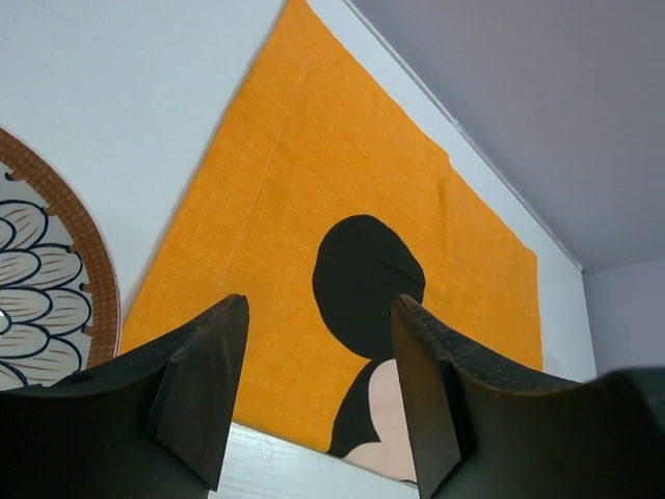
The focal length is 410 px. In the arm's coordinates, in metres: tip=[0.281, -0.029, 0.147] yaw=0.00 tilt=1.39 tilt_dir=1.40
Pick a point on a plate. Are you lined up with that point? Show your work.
Plate: pixel (58, 286)
Going straight down, the gripper lands at: (172, 354)
Offset right in the picture ≈ -0.067 m
Offset up in the picture ≈ 0.020 m
Picture right, in the arm's axes = (cos(yaw), sin(yaw)) = (cos(0.00), sin(0.00)) = (1.000, 0.000)
Picture up, in the arm's axes = (-sin(yaw), cos(yaw)) = (0.000, 1.000)
Move = offset right × picture right + offset up × picture up = -0.067 × (1.000, 0.000) + 0.020 × (0.000, 1.000) = (-0.067, 0.020) m
Goal = tip + move = (0.281, -0.029) + (-0.067, 0.020) = (0.214, -0.009) m
Distance to move = √((-0.067)² + 0.020²) = 0.070 m
Lined up (within 0.02 m)? 0.070 ≥ 0.02, so no
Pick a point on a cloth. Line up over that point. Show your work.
Cloth: pixel (324, 210)
Going straight down, the gripper lands at: (172, 354)
Offset right in the picture ≈ 0.115 m
Offset up in the picture ≈ 0.144 m
Picture right, in the arm's axes = (cos(yaw), sin(yaw)) = (cos(0.00), sin(0.00)) = (1.000, 0.000)
Picture up, in the arm's axes = (-sin(yaw), cos(yaw)) = (0.000, 1.000)
Move = offset right × picture right + offset up × picture up = 0.115 × (1.000, 0.000) + 0.144 × (0.000, 1.000) = (0.115, 0.144) m
Goal = tip + move = (0.281, -0.029) + (0.115, 0.144) = (0.396, 0.115) m
Distance to move = √(0.115² + 0.144²) = 0.184 m
Already lined up (within 0.02 m)? 0.184 ≥ 0.02, so no
